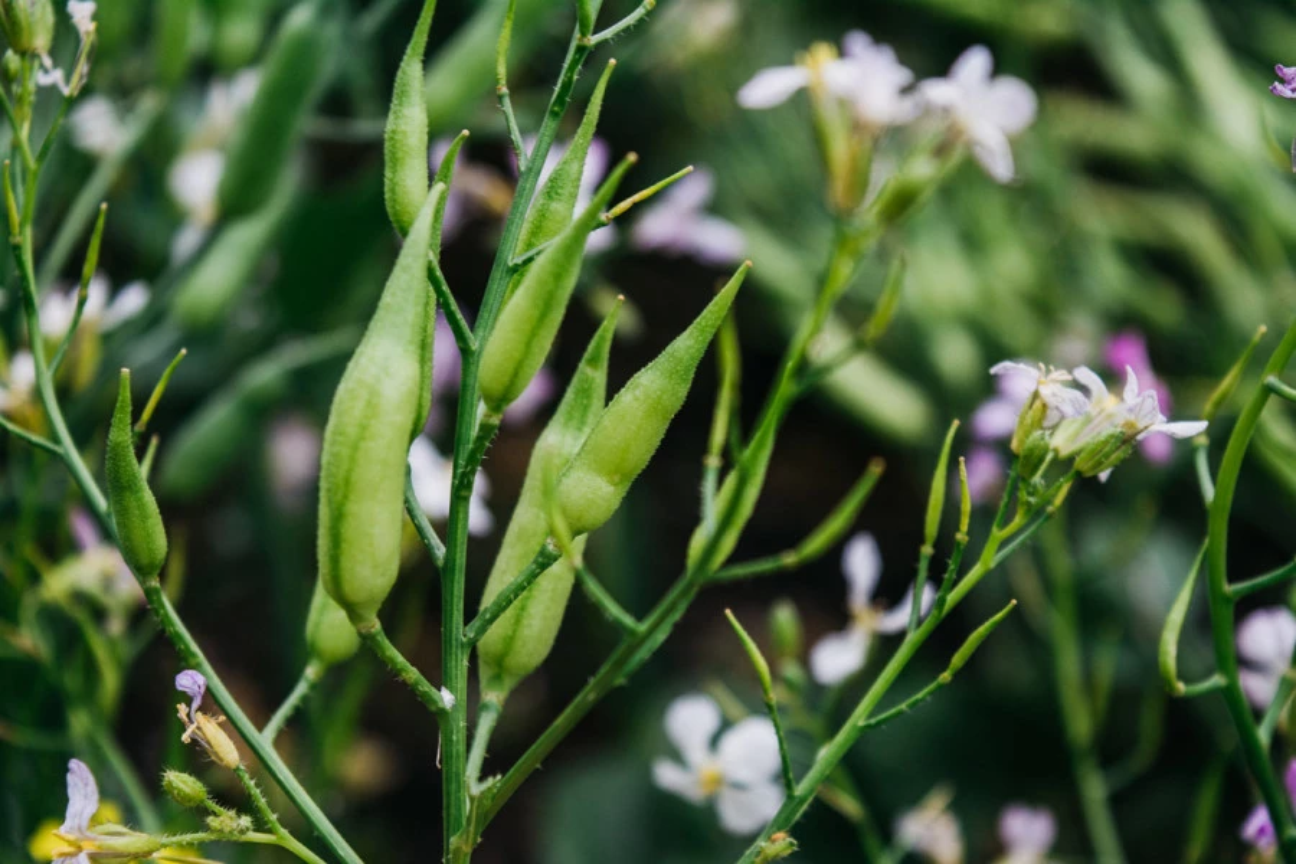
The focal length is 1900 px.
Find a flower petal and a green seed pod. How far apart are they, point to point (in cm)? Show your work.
Flower petal: pixel (79, 799), depth ≈ 23.8 cm
Green seed pod: pixel (379, 432), depth ≈ 22.3 cm
Gap across the image ≈ 6.1 cm
Depth gap = 23.8 − 22.3 = 1.5 cm
Total distance = √(gap across the image² + depth gap²) = √(6.1² + 1.5²) = 6.3 cm
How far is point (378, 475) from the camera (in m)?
0.22
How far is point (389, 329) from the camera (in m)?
0.22
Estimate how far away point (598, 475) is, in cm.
23.7
